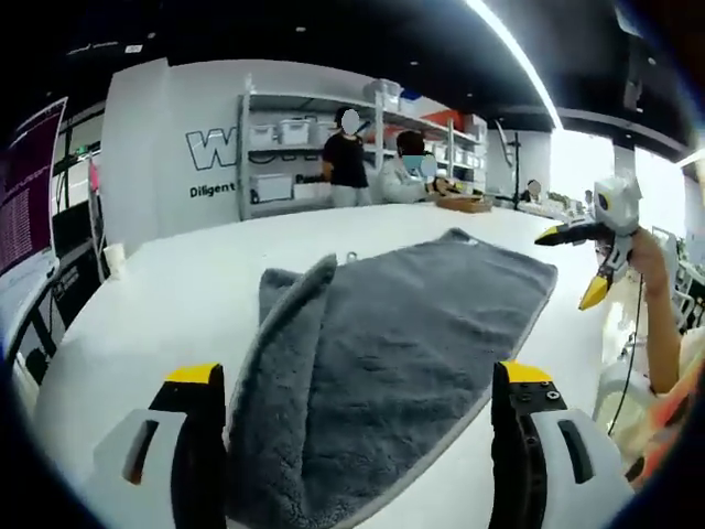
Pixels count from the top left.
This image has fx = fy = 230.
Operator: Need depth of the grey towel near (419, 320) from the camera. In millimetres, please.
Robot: approximately 262 millimetres
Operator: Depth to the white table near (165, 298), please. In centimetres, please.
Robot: approximately 30 centimetres
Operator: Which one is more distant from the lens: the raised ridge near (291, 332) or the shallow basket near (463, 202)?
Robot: the shallow basket
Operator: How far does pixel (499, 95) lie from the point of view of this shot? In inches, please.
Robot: approximately 116 inches
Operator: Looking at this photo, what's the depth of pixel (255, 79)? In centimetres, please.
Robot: approximately 191 centimetres
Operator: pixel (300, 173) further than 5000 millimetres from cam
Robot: no
